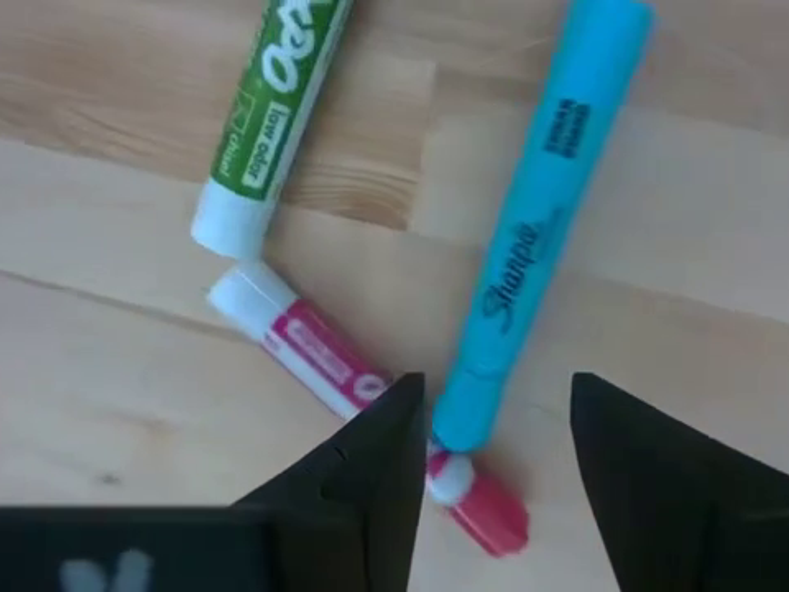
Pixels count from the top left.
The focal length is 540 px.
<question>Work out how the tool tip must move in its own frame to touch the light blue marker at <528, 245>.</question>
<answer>Right: 7 mm, up: 25 mm, forward: 18 mm</answer>
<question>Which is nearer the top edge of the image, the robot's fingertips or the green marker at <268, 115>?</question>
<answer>The green marker at <268, 115></answer>
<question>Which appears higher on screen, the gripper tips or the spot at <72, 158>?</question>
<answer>The spot at <72, 158></answer>
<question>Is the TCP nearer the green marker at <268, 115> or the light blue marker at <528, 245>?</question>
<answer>The light blue marker</answer>
